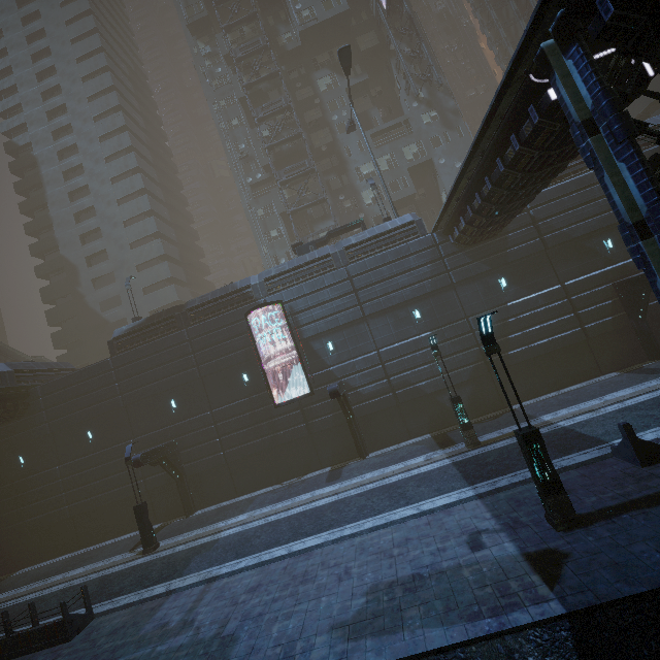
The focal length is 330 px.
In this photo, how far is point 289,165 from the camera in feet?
126

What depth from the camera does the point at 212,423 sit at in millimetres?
22375

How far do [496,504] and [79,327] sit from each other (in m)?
46.6

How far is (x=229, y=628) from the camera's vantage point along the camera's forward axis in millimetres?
9031

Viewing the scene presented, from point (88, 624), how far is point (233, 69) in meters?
51.6

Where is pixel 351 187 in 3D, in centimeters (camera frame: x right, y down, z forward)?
(239, -1618, 3738)

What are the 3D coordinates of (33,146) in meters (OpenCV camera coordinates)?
(-38.72, -23.90, 43.09)

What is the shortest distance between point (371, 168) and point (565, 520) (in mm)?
37128

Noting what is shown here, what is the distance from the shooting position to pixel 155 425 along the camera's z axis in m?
23.0

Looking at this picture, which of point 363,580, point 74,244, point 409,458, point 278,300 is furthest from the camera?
point 74,244

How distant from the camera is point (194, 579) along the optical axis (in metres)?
12.6

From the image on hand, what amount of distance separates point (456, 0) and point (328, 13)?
4705cm

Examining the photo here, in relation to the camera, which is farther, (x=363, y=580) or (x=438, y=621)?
(x=363, y=580)

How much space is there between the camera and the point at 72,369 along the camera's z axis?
2802 cm

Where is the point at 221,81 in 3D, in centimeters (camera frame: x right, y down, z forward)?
(-1341, -3058, 4069)

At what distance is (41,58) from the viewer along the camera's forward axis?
1768 inches

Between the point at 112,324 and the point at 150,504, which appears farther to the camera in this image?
the point at 112,324

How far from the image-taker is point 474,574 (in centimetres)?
780

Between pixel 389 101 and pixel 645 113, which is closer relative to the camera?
pixel 645 113

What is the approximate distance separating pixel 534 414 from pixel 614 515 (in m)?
9.95

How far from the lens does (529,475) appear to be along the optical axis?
447 inches

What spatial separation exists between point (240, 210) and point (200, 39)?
112 feet

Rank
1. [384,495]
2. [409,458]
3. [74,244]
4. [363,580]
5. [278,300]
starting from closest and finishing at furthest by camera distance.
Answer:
1. [363,580]
2. [384,495]
3. [409,458]
4. [278,300]
5. [74,244]
